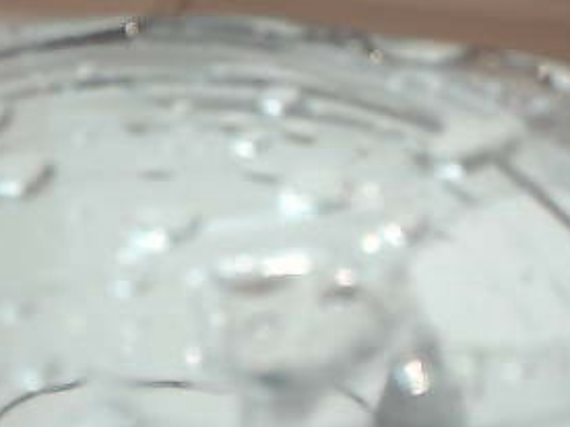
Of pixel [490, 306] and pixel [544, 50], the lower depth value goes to pixel [490, 306].
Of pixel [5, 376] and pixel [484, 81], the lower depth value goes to pixel [5, 376].
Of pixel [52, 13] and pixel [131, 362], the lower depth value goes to pixel [131, 362].
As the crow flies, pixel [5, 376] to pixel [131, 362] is 34 millimetres.
